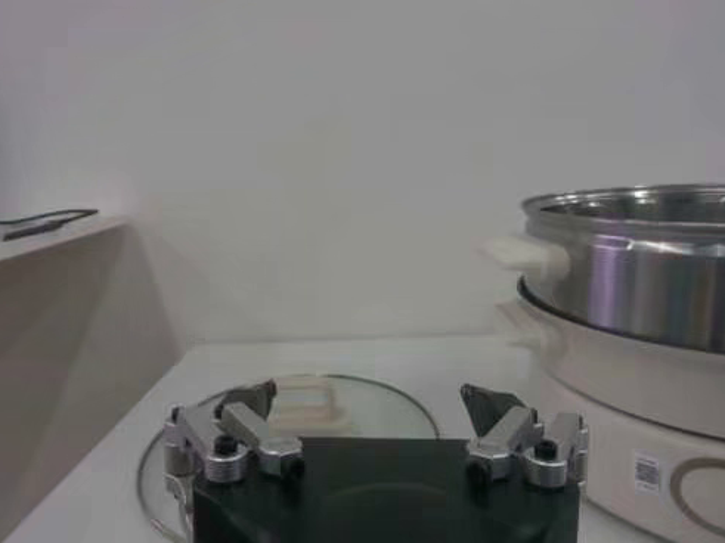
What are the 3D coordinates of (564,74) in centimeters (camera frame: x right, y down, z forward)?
(26.6, -25.9, 64.2)

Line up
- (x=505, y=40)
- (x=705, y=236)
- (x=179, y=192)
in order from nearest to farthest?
(x=705, y=236)
(x=505, y=40)
(x=179, y=192)

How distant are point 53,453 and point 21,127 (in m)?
0.521

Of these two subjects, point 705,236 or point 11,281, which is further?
point 11,281

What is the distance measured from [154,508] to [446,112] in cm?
56.3

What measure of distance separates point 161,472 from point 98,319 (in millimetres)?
380

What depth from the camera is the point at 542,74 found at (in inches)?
25.29

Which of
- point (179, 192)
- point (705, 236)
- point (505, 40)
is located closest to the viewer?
point (705, 236)

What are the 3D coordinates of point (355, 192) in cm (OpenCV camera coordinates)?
(-1.1, -11.0, 68.0)

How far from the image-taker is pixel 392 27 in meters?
0.634

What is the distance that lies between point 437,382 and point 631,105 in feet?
1.468

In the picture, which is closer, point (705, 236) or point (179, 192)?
point (705, 236)

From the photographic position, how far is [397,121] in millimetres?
659

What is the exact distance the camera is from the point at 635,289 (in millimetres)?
296

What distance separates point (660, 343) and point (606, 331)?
32 millimetres

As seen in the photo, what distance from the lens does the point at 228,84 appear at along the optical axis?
0.653m

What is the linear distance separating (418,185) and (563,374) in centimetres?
38.7

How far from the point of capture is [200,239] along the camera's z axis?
2.297ft

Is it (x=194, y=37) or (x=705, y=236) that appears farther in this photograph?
(x=194, y=37)

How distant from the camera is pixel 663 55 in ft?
2.078

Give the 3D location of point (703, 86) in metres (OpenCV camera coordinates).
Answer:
(0.443, -0.241, 0.635)

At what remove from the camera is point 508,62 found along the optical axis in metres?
0.640

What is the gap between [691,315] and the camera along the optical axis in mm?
279
